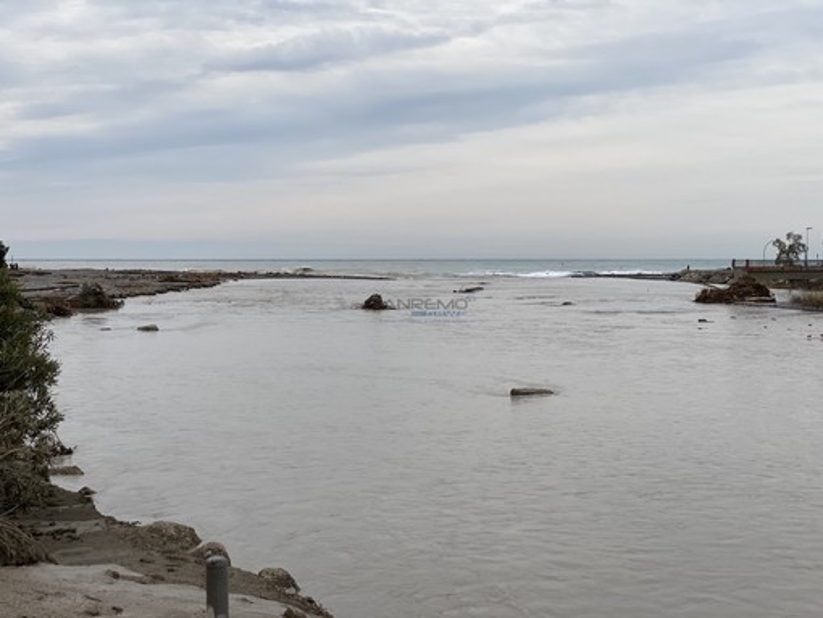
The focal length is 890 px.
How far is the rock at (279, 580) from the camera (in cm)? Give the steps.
Opposite edges: (259, 571), (300, 590)
True size ~ 42.6 cm
Size in the image = sqrt((300 - 259)**2 + (590 - 571)**2) = 45 px
Depth = focal length * true size / size in the image = 890 * 42.6 / 45 = 842.5 cm
